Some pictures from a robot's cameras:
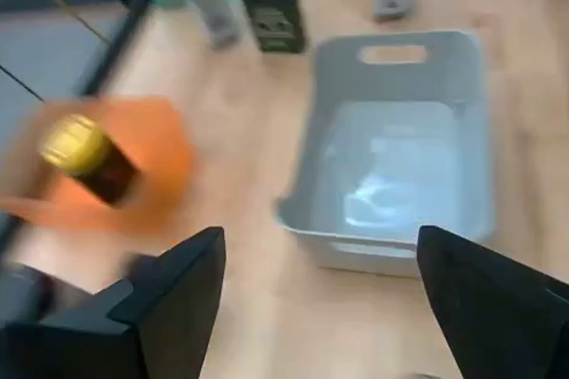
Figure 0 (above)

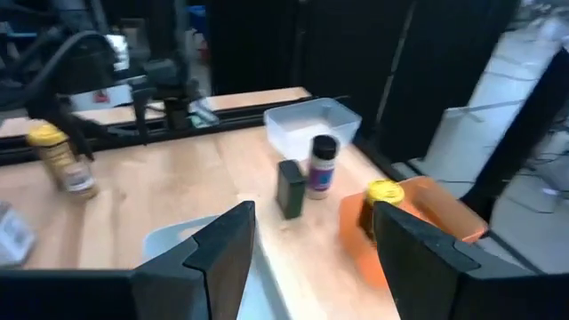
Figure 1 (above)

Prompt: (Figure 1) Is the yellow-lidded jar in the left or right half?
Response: left

